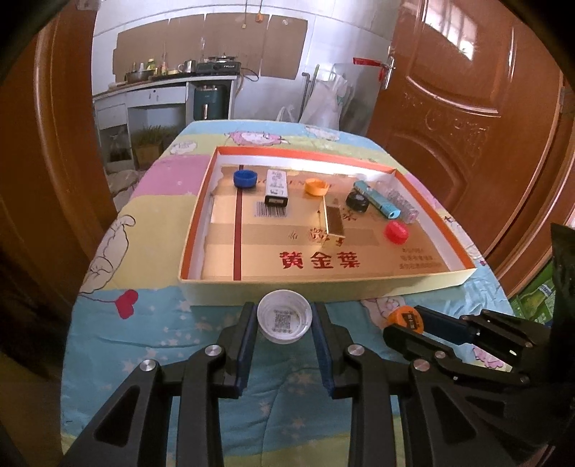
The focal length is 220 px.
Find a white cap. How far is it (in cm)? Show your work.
Location: (284, 313)
Opposite edges: (284, 289), (284, 343)
Apparent size = 343 - 289 = 54 px
Real size ≈ 3.0 cm
Depth = focal length · real size / apparent size = 220 · 3.0 / 54 = 12.2 cm
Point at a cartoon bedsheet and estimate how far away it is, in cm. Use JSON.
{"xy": [132, 313], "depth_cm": 13.1}
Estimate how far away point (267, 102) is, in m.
1.644
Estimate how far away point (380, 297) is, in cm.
17.9
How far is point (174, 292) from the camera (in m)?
0.152
